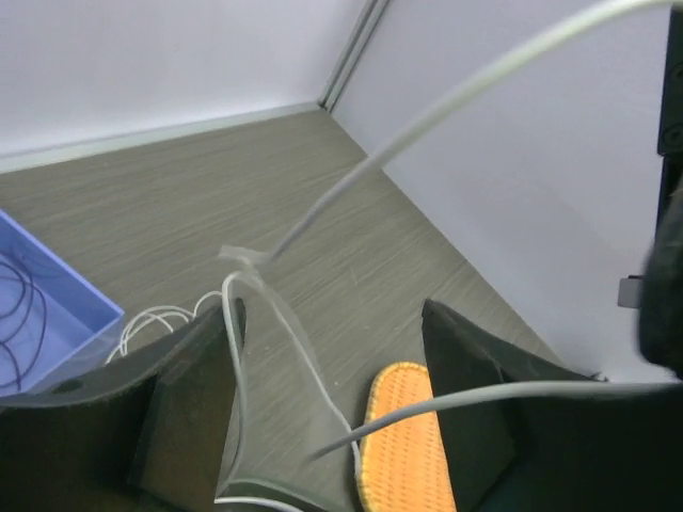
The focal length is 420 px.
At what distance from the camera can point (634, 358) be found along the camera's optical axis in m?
0.679

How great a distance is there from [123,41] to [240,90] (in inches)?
8.64

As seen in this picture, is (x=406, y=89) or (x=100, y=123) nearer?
(x=100, y=123)

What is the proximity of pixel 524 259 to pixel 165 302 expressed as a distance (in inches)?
22.84

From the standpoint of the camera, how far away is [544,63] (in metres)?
0.602

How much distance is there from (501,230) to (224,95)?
51.6 centimetres

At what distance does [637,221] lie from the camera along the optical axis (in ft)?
1.969

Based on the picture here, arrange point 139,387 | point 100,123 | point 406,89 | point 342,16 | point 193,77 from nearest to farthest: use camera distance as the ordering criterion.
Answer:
point 139,387
point 100,123
point 193,77
point 342,16
point 406,89

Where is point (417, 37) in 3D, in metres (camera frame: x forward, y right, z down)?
(0.703, 0.127, -0.373)

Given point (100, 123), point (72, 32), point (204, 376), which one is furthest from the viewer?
point (100, 123)

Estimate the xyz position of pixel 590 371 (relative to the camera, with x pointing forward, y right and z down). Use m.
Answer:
(0.734, 0.439, 0.201)

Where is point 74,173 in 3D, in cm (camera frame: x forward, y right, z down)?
(49.5, -32.0, -10.1)

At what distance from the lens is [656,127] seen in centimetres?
54.7

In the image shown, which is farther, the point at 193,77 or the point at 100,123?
the point at 193,77

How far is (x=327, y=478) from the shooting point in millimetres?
423

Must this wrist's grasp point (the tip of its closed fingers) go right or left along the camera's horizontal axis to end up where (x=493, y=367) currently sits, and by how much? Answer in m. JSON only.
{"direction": "right", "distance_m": 0.034}

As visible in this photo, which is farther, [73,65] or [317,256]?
[317,256]

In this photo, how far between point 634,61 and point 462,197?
31.0cm

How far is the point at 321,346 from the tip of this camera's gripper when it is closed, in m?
0.373

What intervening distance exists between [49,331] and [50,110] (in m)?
0.269

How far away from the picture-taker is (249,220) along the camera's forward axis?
1.883 ft

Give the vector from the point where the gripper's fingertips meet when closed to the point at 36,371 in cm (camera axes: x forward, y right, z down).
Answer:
(21.3, -26.4, 8.1)

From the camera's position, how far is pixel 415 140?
0.756 metres

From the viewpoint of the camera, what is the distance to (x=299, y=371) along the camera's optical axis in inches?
18.84

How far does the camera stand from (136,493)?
0.239 feet

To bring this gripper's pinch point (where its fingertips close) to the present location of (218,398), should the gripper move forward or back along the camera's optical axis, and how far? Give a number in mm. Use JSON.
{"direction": "back", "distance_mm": 34}

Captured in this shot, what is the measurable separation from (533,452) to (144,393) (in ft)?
0.216
